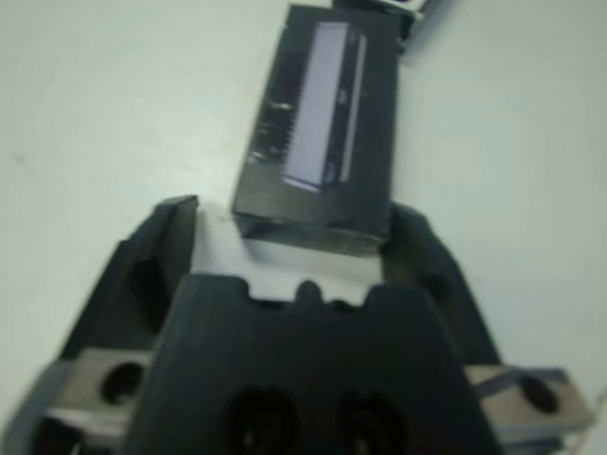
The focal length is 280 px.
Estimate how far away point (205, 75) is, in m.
0.145
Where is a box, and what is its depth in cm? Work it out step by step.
Pixel: (313, 190)
Opposite edges: (257, 118), (393, 137)
Size in the image = √((393 - 257)² + (137 - 118)²) = 137 px
Physical size ≈ 5.2 cm
Distance from the camera = focal length · physical size / size in the image = 280 · 5.2 / 137 = 10.6 cm
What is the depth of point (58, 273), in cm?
10.6
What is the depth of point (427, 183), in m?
0.124
